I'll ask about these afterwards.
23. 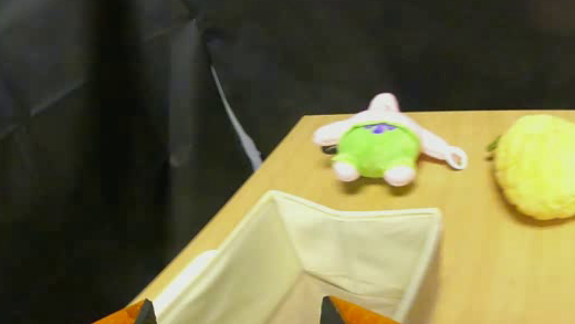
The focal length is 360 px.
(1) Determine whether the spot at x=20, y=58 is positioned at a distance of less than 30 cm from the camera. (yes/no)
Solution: No.
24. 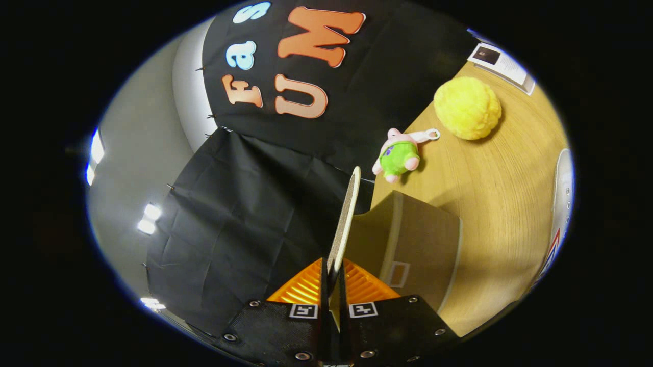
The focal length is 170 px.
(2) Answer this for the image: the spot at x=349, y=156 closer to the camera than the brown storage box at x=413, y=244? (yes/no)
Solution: No.
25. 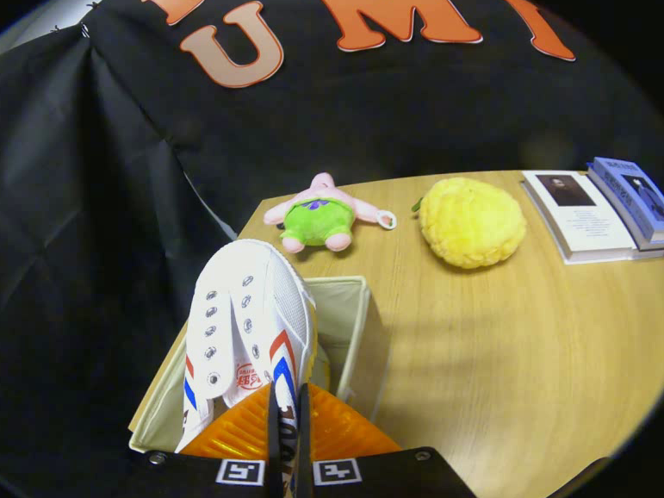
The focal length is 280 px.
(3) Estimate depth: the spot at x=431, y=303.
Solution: 40.4 cm.
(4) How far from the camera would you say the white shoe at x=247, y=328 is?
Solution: 14.2 cm.
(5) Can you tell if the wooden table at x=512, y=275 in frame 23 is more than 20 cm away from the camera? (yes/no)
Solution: Yes.
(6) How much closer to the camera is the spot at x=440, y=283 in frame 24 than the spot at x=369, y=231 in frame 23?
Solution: 17.1 cm.
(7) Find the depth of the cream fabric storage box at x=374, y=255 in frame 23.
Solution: 36.6 cm.
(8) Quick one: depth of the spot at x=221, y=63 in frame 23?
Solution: 111.6 cm.
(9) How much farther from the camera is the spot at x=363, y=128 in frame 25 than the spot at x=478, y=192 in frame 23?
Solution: 20.9 cm.
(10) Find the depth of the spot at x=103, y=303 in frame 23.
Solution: 81.1 cm.
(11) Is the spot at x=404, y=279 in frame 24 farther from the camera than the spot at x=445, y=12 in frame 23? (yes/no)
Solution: No.
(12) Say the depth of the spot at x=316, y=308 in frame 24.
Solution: 6.2 cm.
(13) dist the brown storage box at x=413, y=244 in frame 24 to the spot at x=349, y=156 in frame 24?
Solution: 98.3 cm.
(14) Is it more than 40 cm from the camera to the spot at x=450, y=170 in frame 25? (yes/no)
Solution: Yes.
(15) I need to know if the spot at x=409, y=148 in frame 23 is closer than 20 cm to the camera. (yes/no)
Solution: No.
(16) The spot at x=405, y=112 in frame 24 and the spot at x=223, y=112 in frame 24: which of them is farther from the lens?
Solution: The spot at x=223, y=112 in frame 24.
